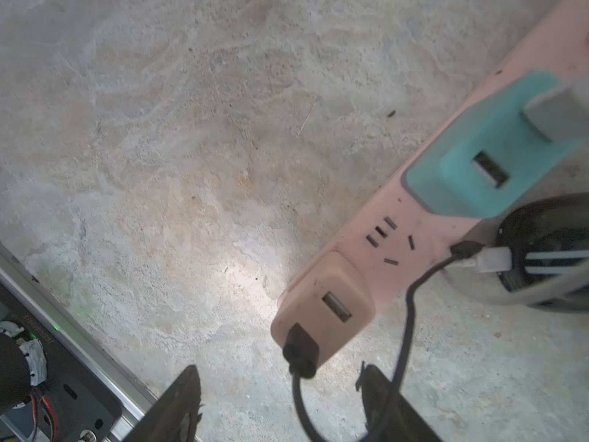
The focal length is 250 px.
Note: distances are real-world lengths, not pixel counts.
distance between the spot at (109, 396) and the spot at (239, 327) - 131 mm
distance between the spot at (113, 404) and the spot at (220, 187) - 192 mm
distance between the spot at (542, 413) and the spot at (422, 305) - 93 mm
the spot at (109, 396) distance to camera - 192 mm
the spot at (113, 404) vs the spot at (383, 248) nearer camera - the spot at (383, 248)
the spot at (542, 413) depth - 157 mm
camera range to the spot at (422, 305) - 162 mm
